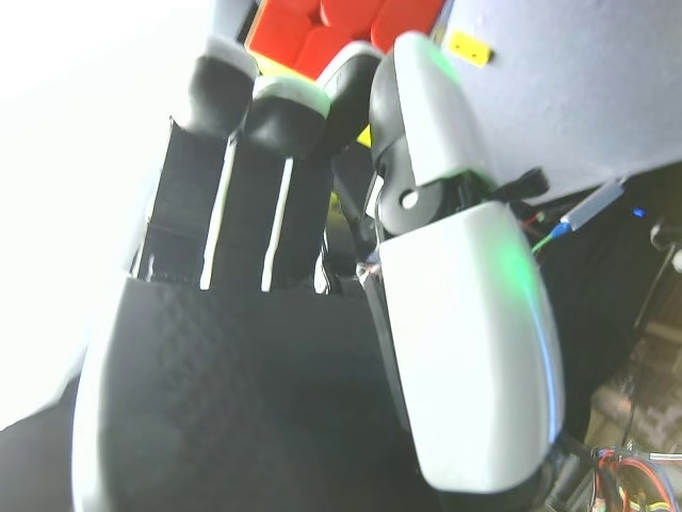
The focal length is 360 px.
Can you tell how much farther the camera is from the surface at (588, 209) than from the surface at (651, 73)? 23.2 cm
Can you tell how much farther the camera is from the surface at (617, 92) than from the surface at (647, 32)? 8.7 cm
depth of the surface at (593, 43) 31.7 cm
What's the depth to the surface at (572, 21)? 30.4 cm
